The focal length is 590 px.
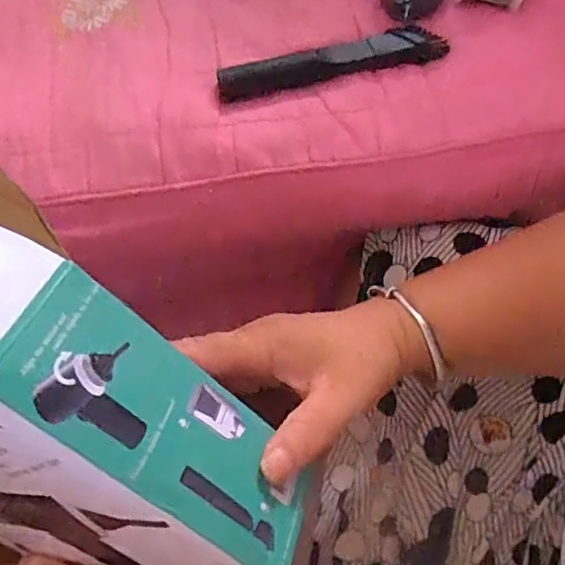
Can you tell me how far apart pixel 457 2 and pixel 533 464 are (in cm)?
33.4

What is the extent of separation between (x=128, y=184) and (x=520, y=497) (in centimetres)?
32.9

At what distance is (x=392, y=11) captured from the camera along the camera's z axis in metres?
0.412

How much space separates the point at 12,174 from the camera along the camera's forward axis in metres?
0.380

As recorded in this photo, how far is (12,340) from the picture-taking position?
0.211m

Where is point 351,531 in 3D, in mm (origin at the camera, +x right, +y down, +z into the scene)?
(47, 167, 409)

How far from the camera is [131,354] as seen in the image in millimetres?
243

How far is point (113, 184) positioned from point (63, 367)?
18.7 centimetres

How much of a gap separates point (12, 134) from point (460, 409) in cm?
35.2

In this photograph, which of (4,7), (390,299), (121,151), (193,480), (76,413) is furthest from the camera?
(4,7)

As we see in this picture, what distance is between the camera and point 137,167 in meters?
0.382

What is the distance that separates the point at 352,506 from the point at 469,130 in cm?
27.7

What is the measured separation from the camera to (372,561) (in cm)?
39.3

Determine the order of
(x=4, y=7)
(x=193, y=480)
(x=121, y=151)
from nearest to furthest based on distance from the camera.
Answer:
(x=193, y=480) → (x=121, y=151) → (x=4, y=7)

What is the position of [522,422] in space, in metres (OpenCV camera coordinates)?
(0.162, 0.094, 0.395)

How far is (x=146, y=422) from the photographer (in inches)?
9.39

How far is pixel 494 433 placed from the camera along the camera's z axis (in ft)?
1.336

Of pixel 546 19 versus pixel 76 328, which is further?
pixel 546 19

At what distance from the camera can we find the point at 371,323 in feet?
1.078

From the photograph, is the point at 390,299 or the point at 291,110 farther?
the point at 291,110

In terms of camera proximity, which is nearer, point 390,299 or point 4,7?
point 390,299

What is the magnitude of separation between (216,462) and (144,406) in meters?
0.042

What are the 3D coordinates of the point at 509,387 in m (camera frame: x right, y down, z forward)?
(0.155, 0.071, 0.398)
